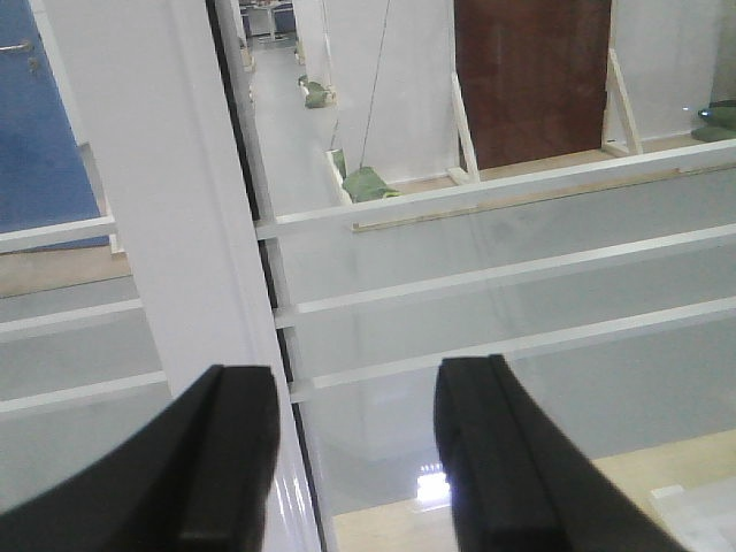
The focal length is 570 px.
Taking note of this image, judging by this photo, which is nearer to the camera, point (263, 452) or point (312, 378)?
point (263, 452)

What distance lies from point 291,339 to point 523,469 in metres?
0.33

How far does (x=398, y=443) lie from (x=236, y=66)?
1.024 ft

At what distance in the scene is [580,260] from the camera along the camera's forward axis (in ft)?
1.31

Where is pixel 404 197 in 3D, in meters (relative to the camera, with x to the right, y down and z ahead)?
(0.035, -0.035, 0.374)

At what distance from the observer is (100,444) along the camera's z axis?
429 millimetres

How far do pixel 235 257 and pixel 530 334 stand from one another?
22.4cm

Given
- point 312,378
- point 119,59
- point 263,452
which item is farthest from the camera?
point 312,378

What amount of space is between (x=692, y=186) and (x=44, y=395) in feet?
1.60

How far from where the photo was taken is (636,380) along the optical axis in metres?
0.46

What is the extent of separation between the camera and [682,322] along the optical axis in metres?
0.44

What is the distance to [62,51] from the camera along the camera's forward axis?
0.32 meters

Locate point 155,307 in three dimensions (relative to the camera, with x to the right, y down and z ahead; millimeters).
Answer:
(-125, 36, 365)

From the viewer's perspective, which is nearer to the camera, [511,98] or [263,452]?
[263,452]

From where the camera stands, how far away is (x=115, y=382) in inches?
16.55

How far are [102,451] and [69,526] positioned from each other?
416 millimetres

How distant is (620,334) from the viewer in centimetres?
43.6

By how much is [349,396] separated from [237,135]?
0.21 m

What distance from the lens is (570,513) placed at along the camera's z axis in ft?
0.23

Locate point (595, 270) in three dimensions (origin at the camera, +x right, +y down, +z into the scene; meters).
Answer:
(0.173, 0.014, 0.405)

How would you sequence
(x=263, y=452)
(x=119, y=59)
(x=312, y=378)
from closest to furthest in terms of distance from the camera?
1. (x=263, y=452)
2. (x=119, y=59)
3. (x=312, y=378)

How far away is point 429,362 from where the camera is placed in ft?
1.39
